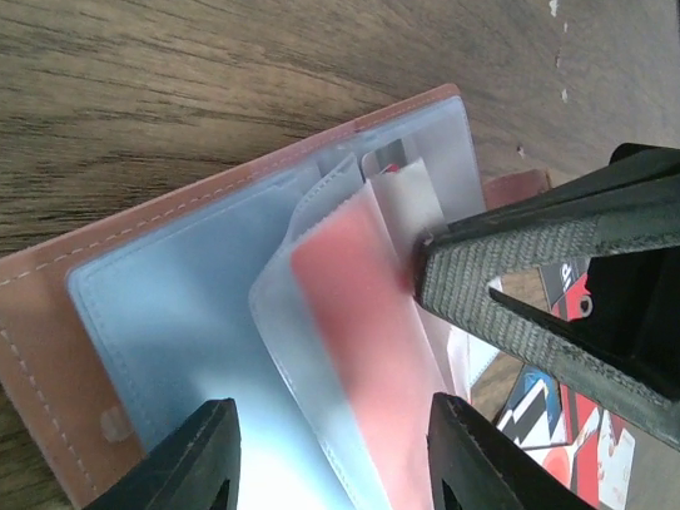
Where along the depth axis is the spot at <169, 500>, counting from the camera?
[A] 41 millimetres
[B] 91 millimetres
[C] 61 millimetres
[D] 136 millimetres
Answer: C
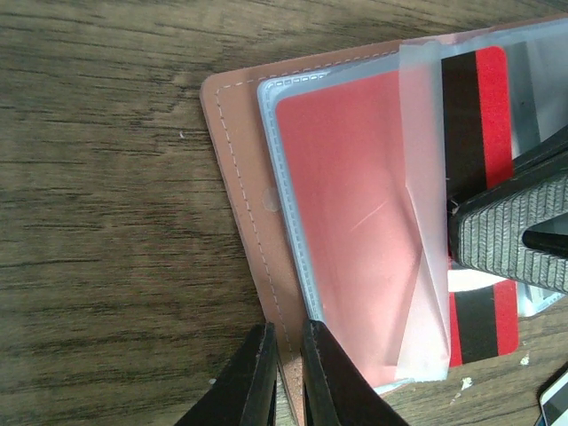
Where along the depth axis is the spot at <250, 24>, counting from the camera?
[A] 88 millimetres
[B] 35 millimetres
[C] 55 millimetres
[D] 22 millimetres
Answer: A
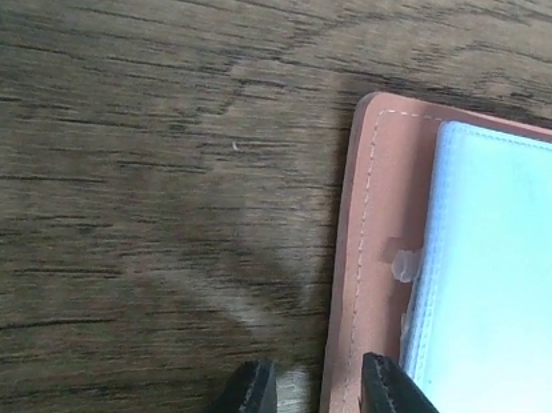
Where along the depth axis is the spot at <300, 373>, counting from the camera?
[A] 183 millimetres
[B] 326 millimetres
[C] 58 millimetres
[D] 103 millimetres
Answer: D
